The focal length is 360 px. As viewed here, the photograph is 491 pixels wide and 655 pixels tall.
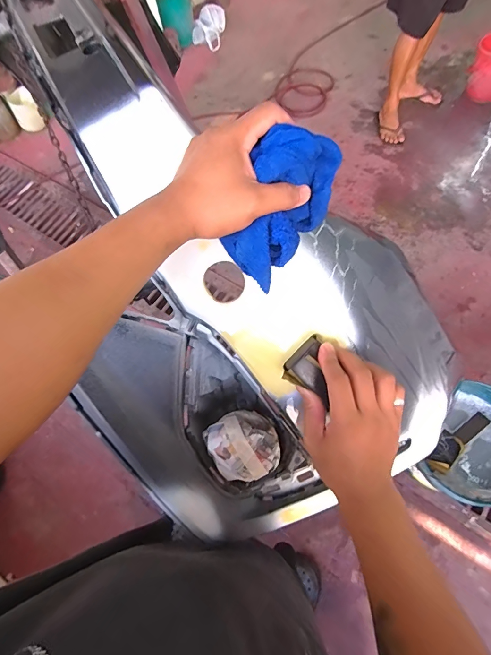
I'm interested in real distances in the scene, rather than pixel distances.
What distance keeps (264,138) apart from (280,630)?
19.43 inches

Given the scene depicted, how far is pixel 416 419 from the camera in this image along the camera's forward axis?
0.500 metres

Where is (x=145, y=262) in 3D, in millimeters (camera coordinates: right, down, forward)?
(-84, -55, 305)

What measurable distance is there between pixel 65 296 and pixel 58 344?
3.5 centimetres

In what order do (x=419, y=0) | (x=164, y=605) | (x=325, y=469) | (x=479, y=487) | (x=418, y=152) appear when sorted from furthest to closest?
1. (x=418, y=152)
2. (x=419, y=0)
3. (x=479, y=487)
4. (x=325, y=469)
5. (x=164, y=605)

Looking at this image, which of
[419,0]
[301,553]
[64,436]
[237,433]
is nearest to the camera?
[237,433]

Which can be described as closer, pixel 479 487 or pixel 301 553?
pixel 479 487

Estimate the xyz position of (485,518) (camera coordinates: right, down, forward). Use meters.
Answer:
(0.749, 0.594, 1.126)

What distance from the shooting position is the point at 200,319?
419 millimetres

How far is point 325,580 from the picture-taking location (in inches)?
44.28

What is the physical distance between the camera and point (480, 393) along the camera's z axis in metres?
1.064

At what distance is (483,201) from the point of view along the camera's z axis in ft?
5.755

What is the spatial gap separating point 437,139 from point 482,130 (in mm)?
285

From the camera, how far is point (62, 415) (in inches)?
56.43

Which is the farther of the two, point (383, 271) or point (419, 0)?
point (419, 0)

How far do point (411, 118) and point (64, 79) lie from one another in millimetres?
2131

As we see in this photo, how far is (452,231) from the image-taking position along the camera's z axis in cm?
164.5

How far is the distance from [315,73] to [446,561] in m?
2.565

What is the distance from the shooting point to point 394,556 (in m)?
0.314

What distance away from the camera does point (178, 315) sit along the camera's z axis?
0.418m

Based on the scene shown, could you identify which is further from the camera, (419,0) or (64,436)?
(419,0)

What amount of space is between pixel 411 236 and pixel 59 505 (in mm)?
1830

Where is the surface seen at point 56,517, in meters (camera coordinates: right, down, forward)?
(-0.693, 0.695, 1.323)
